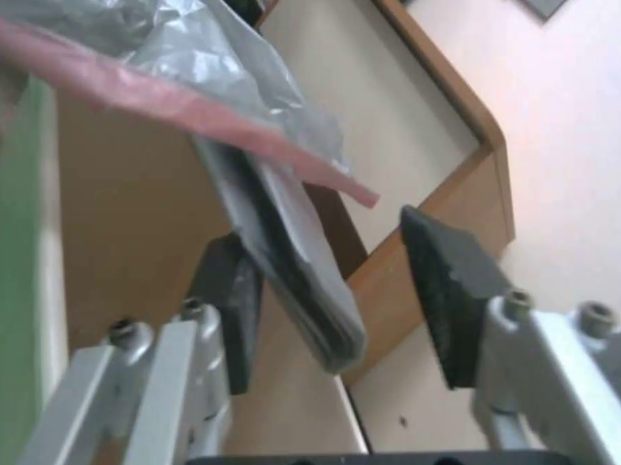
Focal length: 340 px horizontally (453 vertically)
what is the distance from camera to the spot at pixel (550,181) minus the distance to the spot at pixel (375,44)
6.1 inches

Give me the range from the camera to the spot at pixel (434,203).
14.1 inches

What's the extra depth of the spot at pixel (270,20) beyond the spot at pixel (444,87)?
7.7 inches

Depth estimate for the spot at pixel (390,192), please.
15.4 inches

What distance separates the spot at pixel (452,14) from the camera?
29.3 inches

